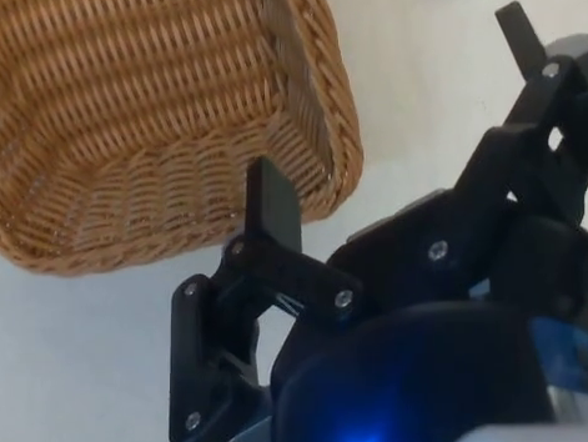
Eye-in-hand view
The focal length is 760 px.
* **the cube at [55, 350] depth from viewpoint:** no cube visible
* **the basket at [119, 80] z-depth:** 39.7 centimetres
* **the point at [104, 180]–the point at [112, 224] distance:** 3.1 centimetres
